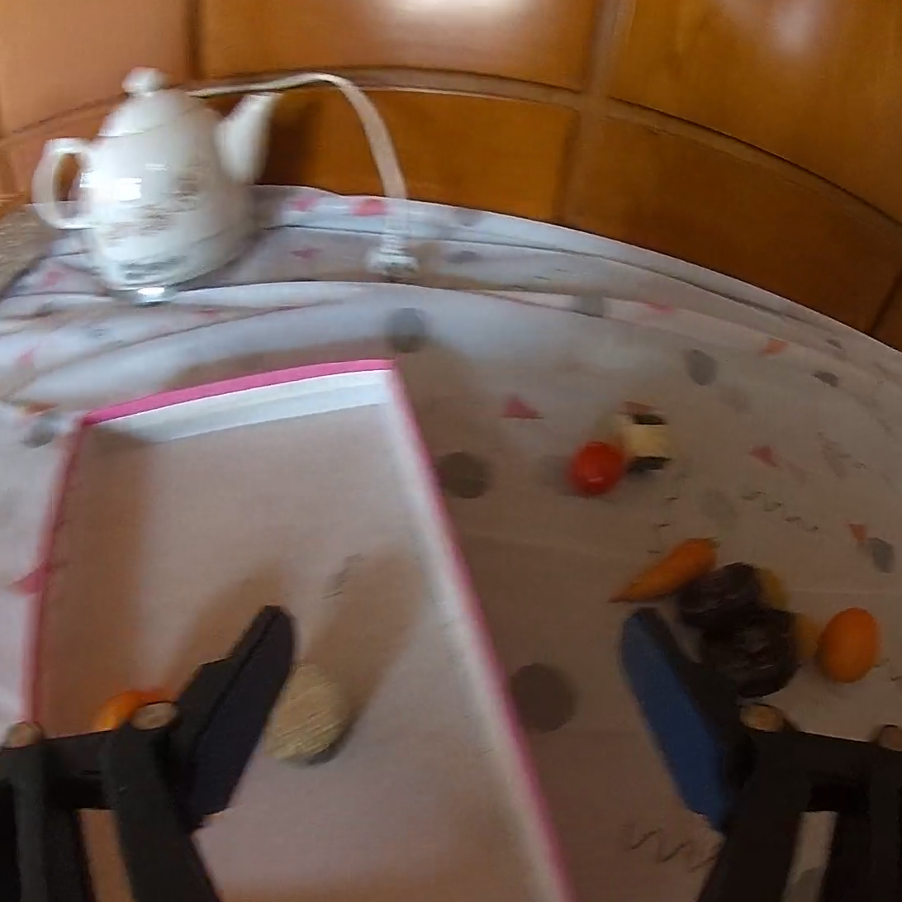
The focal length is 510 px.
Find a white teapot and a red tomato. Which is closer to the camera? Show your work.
White teapot: pixel (170, 172), depth ≈ 29.2 cm
Red tomato: pixel (596, 467), depth ≈ 26.2 cm
Depths: 26.2 < 29.2
Closer to the camera: red tomato
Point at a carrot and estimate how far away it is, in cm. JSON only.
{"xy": [689, 560], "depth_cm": 23.3}
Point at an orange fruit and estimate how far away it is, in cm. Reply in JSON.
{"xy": [849, 642], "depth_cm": 19.5}
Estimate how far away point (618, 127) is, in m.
0.357
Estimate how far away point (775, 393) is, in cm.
35.5
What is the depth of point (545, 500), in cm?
26.6
